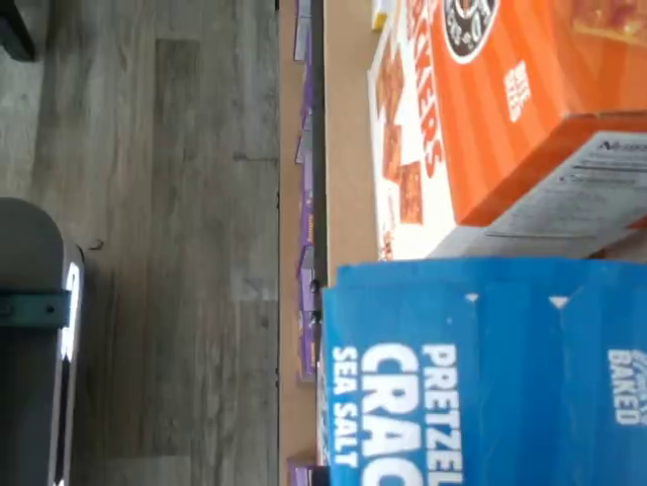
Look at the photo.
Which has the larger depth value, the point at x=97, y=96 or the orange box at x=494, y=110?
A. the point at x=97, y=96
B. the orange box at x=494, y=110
A
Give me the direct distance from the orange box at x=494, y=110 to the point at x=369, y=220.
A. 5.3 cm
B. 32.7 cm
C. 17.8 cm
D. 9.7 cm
C
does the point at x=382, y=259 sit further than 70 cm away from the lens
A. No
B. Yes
A
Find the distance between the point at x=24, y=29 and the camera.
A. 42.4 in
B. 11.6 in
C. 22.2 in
A
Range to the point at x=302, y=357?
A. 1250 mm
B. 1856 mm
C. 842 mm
C
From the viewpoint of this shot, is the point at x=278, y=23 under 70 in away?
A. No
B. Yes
B
